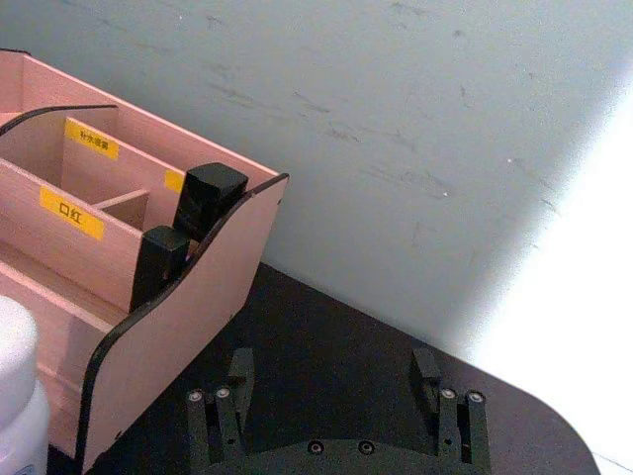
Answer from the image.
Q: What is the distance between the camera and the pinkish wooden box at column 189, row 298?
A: 0.234 meters
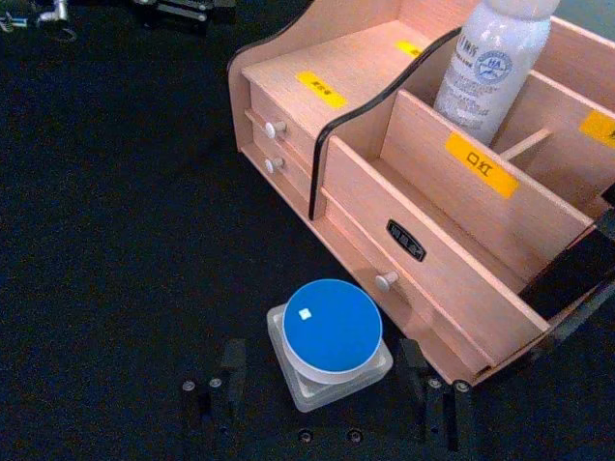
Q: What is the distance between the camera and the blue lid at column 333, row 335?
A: 0.200 meters
